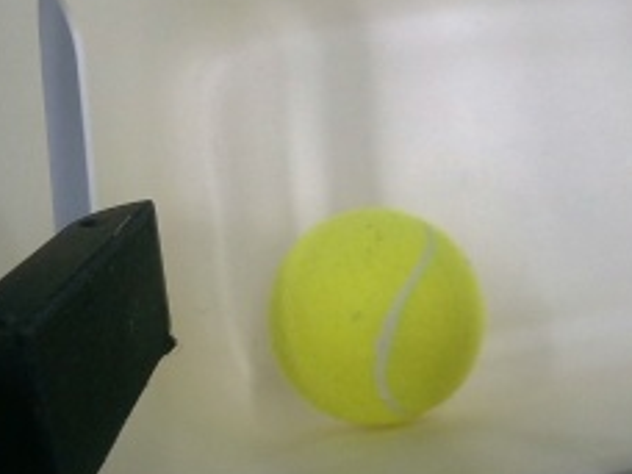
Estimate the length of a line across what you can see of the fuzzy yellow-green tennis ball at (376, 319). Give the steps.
Physical size ≈ 7.7 cm
Edge pixels: (376, 209), (376, 425)
Size in the image = 425 - 209 = 216 px
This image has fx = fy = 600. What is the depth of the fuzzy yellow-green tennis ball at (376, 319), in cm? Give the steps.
Depth = focal length × physical size / size in the image = 600 × 7.7 / 216 = 21.4 cm
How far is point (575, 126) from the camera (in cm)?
26.3
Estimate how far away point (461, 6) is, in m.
0.265
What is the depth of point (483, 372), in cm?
23.9
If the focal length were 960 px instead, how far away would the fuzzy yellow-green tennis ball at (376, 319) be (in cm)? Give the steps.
Depth = focal length × physical size / size in the image = 960 × 7.7 / 216 = 34.2 cm
